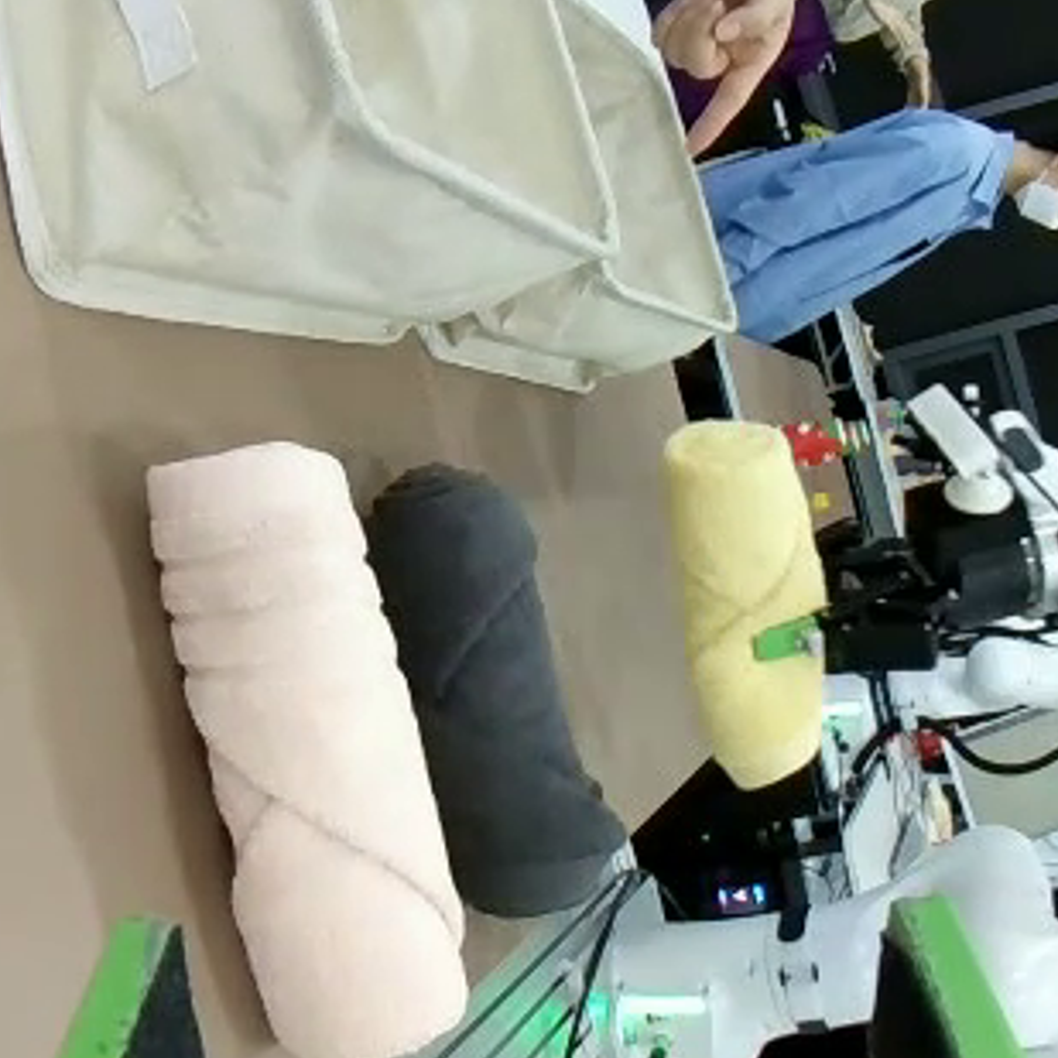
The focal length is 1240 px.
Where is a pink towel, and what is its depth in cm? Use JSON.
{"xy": [296, 693], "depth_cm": 40.1}
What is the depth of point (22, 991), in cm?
33.1
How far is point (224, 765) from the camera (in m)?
0.409
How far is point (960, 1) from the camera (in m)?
3.746
